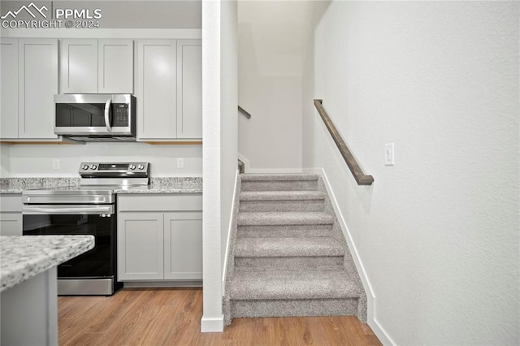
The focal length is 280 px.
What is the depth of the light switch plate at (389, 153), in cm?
158.7
